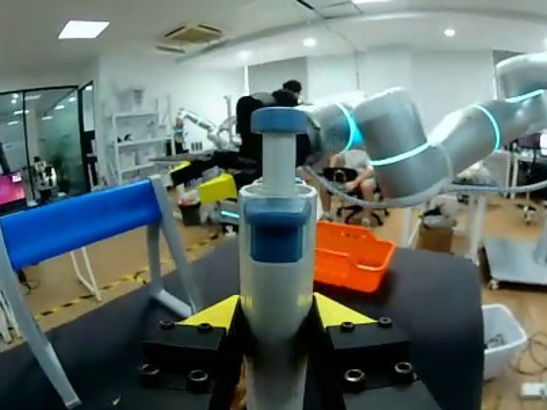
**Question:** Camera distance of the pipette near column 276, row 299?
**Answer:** Roughly 86 millimetres.

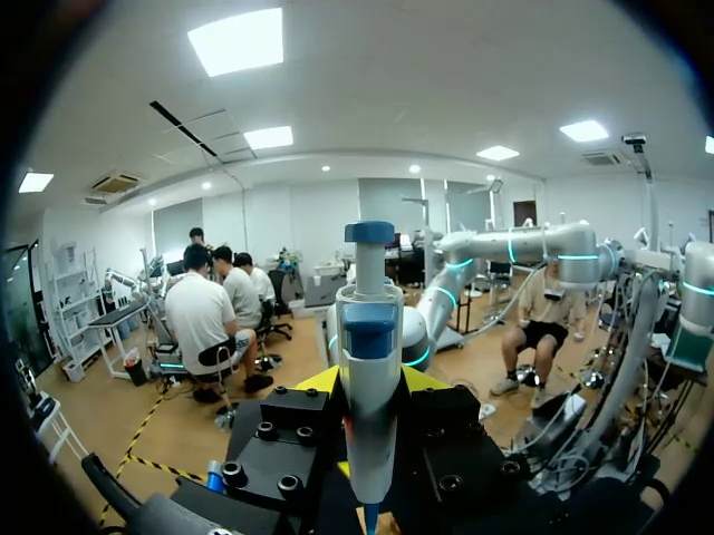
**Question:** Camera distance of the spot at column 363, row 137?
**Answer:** Roughly 2989 millimetres.

